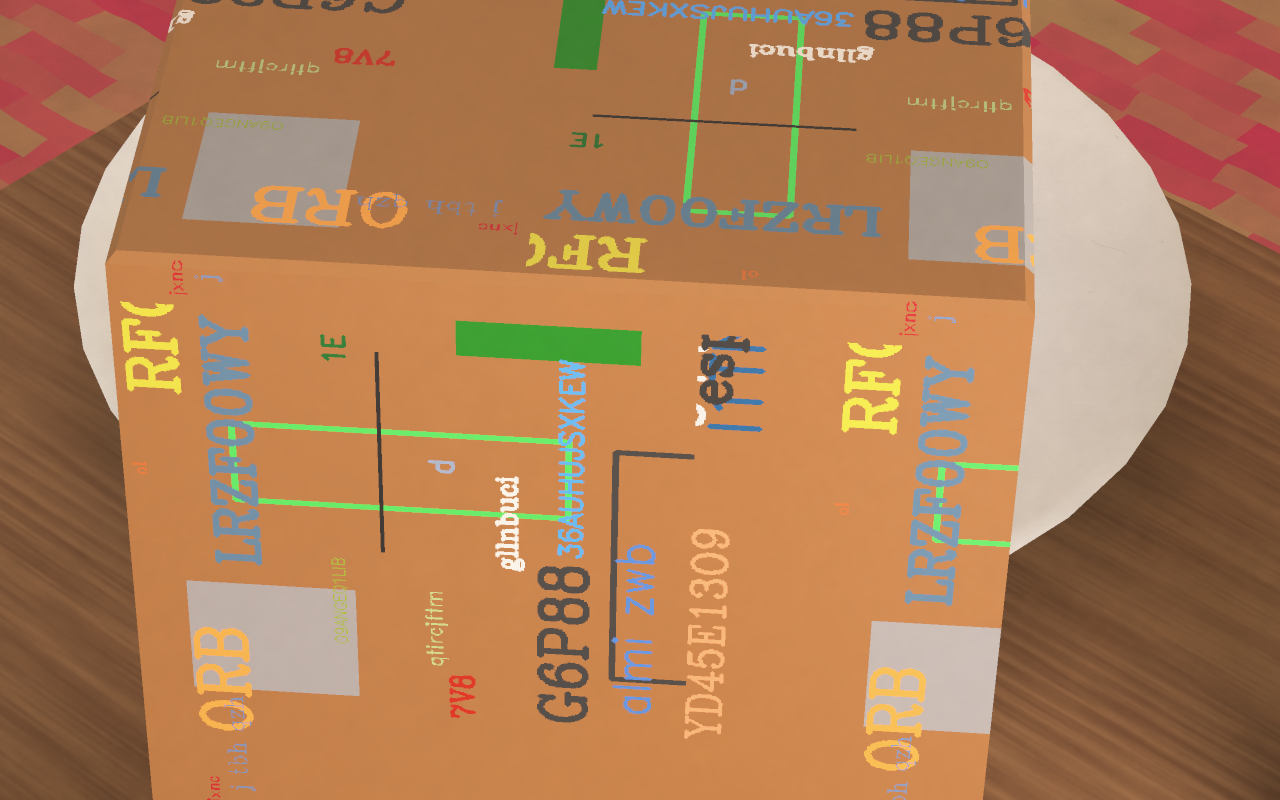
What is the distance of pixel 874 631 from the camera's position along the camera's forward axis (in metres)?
0.331

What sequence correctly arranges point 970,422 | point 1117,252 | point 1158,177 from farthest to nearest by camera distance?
point 1158,177
point 1117,252
point 970,422

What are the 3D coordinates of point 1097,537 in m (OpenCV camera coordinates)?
(0.074, 0.022, 0.642)

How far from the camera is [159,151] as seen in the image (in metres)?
0.320

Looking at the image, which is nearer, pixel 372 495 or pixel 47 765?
pixel 372 495

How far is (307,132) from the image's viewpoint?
0.323m

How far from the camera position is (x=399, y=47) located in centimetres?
33.2

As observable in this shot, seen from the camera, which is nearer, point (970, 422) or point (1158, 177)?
point (970, 422)

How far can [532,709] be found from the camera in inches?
13.37

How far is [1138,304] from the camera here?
25.94 inches

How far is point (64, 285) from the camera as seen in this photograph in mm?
686

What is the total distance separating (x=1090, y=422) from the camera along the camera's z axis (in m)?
0.637

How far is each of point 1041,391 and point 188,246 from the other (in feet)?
1.163

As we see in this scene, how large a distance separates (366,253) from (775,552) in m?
0.043

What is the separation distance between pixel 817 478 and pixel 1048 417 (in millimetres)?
327

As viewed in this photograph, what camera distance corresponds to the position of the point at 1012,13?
1.107ft

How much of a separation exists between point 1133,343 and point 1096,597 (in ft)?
0.153

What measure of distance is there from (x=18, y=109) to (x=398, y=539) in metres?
1.536

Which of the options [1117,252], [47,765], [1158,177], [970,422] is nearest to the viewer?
[970,422]

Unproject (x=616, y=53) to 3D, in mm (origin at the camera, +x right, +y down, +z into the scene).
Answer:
(-2, -29, 332)

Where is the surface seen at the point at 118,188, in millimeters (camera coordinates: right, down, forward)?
(-89, -36, 674)

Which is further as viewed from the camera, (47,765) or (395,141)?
(47,765)

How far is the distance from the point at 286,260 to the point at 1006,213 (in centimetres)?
5.8
